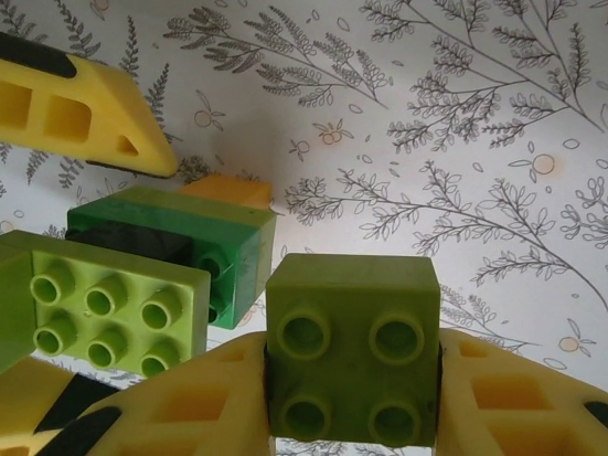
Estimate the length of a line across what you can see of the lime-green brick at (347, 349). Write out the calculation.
True span ~ 3.2 cm
Edges: (267, 348), (438, 351)
Span in pixels = sqrt((438 - 267)**2 + (351 - 348)**2) = 171 px
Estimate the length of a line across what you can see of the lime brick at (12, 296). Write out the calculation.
True span ~ 3.2 cm
Edges: (12, 248), (12, 366)
Span in pixels = 366 - 248 = 118 px
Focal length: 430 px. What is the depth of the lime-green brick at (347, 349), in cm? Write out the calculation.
Depth = focal length * true span / span in pixels = 430 * 3.2 / 171 = 8.0 cm
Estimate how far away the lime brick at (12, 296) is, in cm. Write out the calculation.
Depth = focal length * true span / span in pixels = 430 * 3.2 / 118 = 11.7 cm
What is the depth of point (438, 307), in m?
0.07
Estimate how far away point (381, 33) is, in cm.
18.7
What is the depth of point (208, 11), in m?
0.20
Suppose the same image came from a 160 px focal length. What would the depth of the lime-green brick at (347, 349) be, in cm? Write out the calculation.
Depth = focal length * true span / span in pixels = 160 * 3.2 / 171 = 3.0 cm
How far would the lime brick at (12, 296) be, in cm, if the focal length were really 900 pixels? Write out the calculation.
Depth = focal length * true span / span in pixels = 900 * 3.2 / 118 = 24.4 cm
